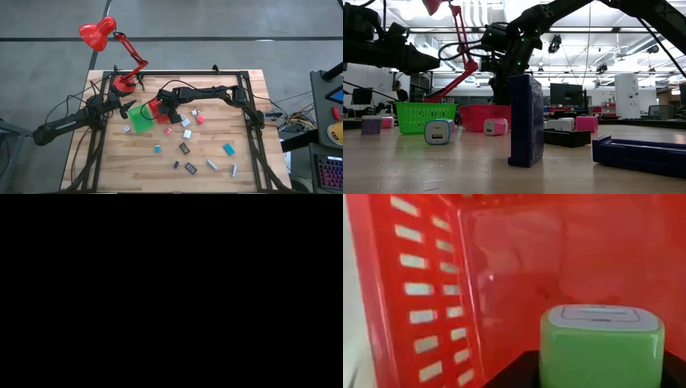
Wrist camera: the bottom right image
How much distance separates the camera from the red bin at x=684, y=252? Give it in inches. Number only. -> 5
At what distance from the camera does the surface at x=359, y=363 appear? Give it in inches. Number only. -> 5
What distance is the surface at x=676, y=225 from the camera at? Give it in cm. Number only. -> 14
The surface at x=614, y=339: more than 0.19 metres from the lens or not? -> Nope
